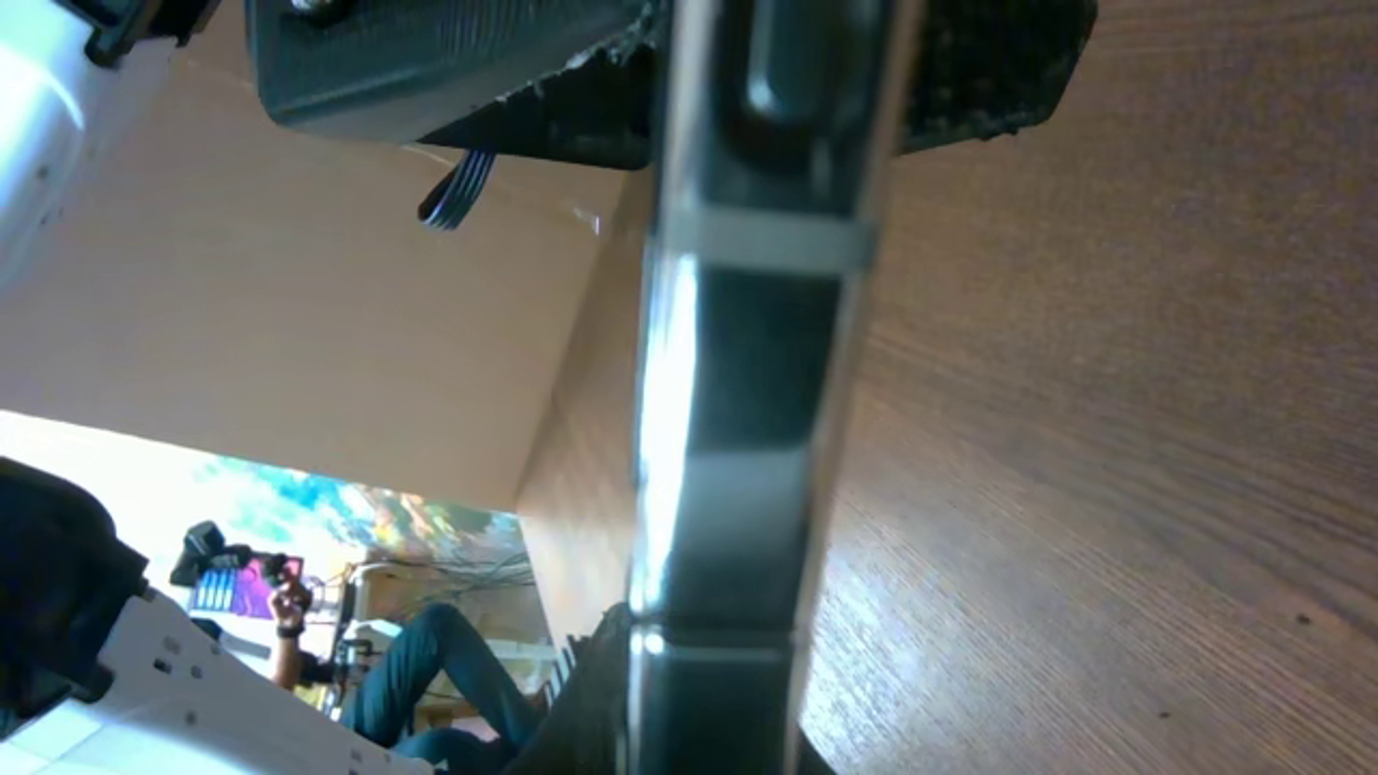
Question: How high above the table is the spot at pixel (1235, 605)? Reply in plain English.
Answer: Measured up from the table, the spot at pixel (1235, 605) is at 0.0 cm.

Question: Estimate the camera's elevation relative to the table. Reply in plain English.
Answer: The camera is 24.9 cm above the table.

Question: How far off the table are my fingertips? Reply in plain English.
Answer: The fingertips are 19.9 cm off the table.

